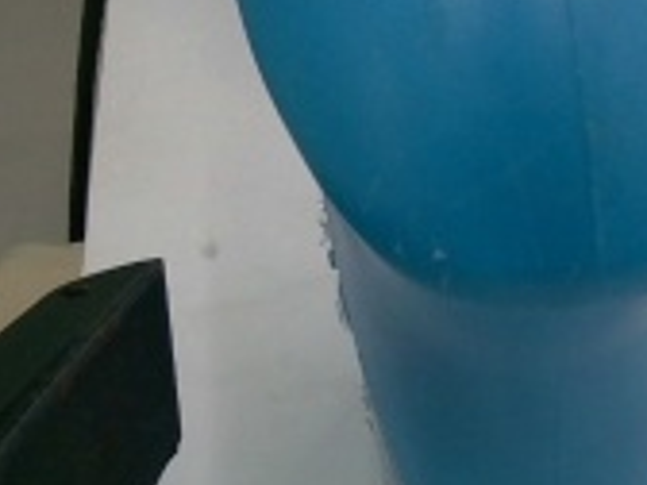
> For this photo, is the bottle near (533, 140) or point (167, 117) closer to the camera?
the bottle near (533, 140)
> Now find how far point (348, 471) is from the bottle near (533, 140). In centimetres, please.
16.1 centimetres
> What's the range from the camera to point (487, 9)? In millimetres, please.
63 millimetres
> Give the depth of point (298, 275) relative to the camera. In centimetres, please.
25.5 centimetres
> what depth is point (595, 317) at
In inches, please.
2.8 inches
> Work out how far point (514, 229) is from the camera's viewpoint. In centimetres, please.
6.5 centimetres
